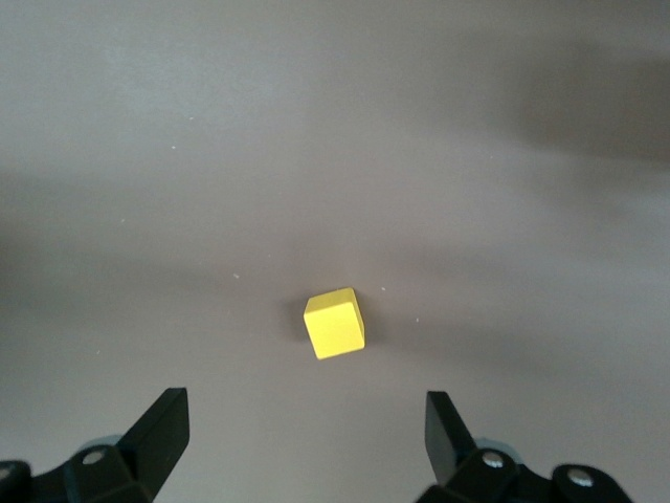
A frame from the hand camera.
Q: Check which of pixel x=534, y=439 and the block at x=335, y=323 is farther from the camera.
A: Pixel x=534, y=439 is more distant.
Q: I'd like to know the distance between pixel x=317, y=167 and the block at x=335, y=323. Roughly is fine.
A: My estimate is 15 centimetres.
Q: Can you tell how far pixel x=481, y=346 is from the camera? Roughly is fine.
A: It's roughly 44 centimetres from the lens.
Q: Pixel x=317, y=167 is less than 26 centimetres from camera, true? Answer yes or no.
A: no
